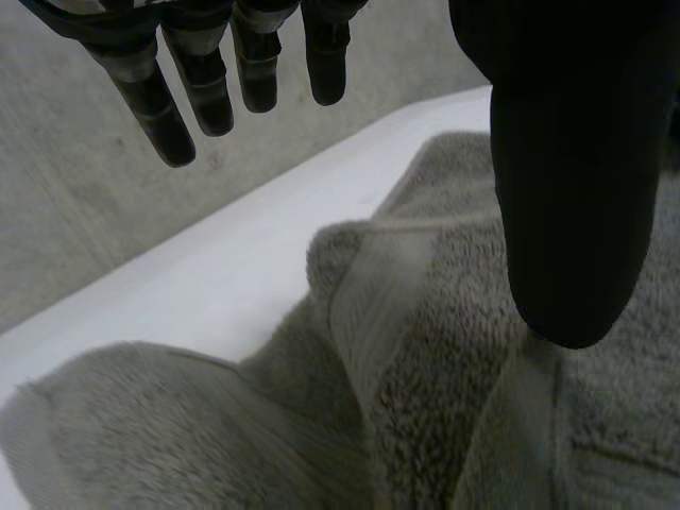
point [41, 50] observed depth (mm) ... 519
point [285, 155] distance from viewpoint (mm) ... 740
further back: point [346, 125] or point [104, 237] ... point [346, 125]
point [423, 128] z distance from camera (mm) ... 607
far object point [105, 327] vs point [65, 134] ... point [65, 134]
